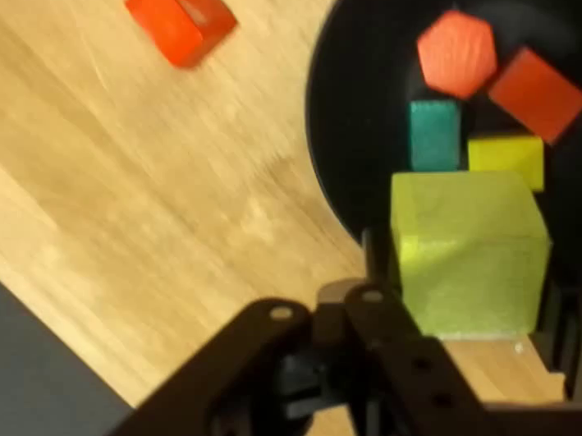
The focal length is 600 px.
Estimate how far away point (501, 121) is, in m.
0.31
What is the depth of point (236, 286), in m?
0.39
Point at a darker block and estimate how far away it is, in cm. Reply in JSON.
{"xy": [538, 94], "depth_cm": 27.2}
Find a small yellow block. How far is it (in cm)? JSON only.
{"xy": [507, 154], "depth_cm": 29.0}
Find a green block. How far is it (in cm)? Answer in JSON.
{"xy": [434, 136], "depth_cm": 29.4}
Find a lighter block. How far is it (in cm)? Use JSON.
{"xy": [456, 55], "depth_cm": 28.2}
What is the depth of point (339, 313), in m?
0.13
